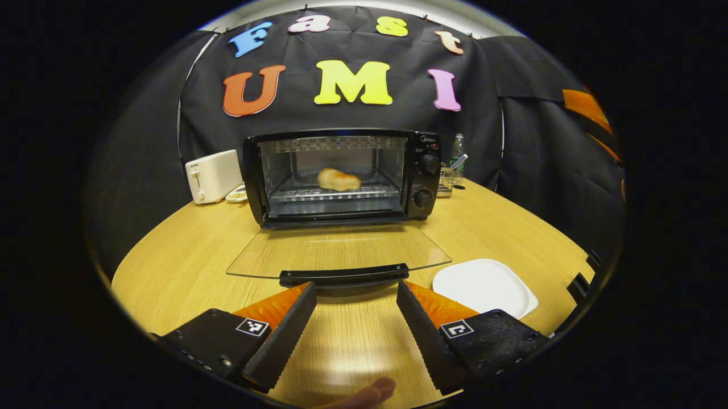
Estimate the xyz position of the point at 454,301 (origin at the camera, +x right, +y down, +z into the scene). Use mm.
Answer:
(64, 73, 98)

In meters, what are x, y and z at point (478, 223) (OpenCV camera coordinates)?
(0.245, 0.034, 0.324)

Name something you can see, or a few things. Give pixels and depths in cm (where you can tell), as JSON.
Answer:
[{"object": "electric oven", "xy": [341, 176], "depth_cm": 31.2}, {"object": "bottle", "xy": [458, 150], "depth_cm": 51.6}, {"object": "table", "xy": [187, 255]}]

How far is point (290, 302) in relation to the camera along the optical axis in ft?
0.346

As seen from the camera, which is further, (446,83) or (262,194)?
(446,83)

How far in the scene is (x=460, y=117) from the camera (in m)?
0.661

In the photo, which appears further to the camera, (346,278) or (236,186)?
(236,186)

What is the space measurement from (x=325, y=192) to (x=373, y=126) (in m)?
0.481

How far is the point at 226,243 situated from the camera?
0.843ft

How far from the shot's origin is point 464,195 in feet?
1.545

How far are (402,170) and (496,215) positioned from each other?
0.926 feet

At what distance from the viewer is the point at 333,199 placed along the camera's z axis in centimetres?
32.7

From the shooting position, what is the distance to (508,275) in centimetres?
17.1

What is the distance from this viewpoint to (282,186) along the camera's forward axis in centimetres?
34.9

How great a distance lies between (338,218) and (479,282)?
24.7cm

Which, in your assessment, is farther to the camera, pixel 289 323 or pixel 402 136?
pixel 402 136

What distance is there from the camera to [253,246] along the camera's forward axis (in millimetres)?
260

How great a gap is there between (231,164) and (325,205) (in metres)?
0.430
